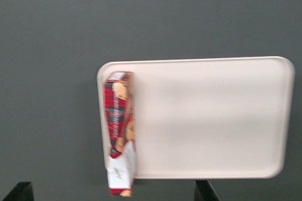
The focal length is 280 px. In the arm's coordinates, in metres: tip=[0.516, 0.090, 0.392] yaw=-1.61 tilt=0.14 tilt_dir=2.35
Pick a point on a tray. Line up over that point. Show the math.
Tray: at (215, 119)
Going straight down, the gripper lands at: (144, 67)
Error right in the image ≈ 0.146 m
Error up in the image ≈ -0.103 m
Image right, in the arm's axes = (cos(yaw), sin(yaw)) = (cos(-1.61), sin(-1.61)) = (-0.039, -0.999)
Image up, in the arm's axes = (-sin(yaw), cos(yaw)) = (0.999, -0.039)
Move = error right × image right + error up × image up = 0.146 × (-0.039, -0.999) + (-0.103) × (0.999, -0.039) = (-0.109, -0.142) m
New position = tip + move = (0.516, 0.090) + (-0.109, -0.142) = (0.407, -0.052) m
Length of the move = √((-0.109)² + (-0.142)²) = 0.179 m
Already lined up (within 0.02 m)? 0.179 ≥ 0.02, so no
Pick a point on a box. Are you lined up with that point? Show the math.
Box: at (121, 126)
Going straight down, the gripper lands at: (144, 67)
Error right in the image ≈ -0.036 m
Error up in the image ≈ -0.094 m
Image right, in the arm's axes = (cos(yaw), sin(yaw)) = (cos(-1.61), sin(-1.61)) = (-0.039, -0.999)
Image up, in the arm's axes = (-sin(yaw), cos(yaw)) = (0.999, -0.039)
Move = error right × image right + error up × image up = -0.036 × (-0.039, -0.999) + (-0.094) × (0.999, -0.039) = (-0.093, 0.040) m
New position = tip + move = (0.516, 0.090) + (-0.093, 0.040) = (0.423, 0.130) m
Length of the move = √((-0.093)² + 0.040²) = 0.101 m
Lined up (within 0.02 m)? 0.101 ≥ 0.02, so no
